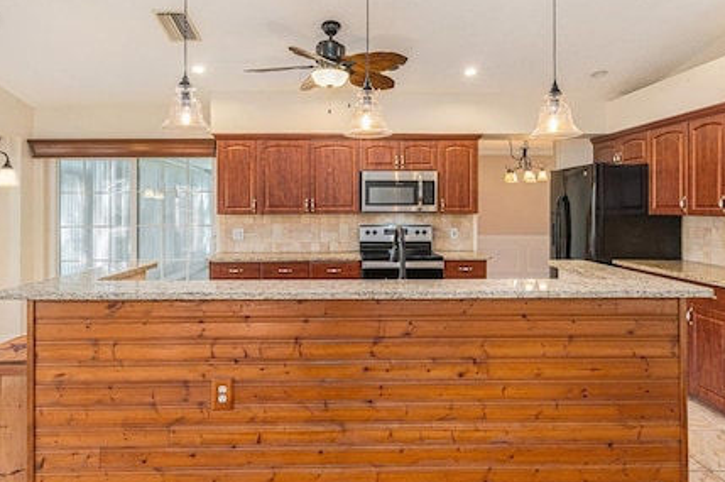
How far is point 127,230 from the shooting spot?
18.4 feet

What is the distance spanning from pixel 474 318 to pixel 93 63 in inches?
164

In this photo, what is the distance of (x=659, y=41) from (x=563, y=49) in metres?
0.79

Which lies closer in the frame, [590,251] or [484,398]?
[484,398]

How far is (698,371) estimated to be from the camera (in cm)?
368

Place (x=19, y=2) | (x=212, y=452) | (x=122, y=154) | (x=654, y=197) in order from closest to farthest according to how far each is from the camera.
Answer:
1. (x=212, y=452)
2. (x=19, y=2)
3. (x=654, y=197)
4. (x=122, y=154)

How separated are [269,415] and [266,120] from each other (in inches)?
142

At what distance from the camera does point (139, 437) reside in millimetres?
2197

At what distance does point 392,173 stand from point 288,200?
3.75ft

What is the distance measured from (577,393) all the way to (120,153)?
501cm

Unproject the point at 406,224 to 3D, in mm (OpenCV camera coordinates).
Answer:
(479, -202, 5482)

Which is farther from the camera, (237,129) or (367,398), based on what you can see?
(237,129)

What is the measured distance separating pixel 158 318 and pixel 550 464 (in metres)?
1.82

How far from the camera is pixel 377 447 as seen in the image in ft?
7.36

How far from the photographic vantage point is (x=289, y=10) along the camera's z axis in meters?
3.60

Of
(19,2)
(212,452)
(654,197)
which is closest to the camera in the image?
(212,452)

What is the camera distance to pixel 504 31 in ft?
13.1

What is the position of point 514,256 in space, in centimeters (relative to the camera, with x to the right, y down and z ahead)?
(252, 23, 837)

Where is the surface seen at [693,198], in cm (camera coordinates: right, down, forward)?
(269, -36, 409)

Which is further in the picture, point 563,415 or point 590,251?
point 590,251

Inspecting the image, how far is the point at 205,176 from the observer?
5715 mm

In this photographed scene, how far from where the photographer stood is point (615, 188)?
465cm

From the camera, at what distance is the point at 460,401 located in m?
2.25
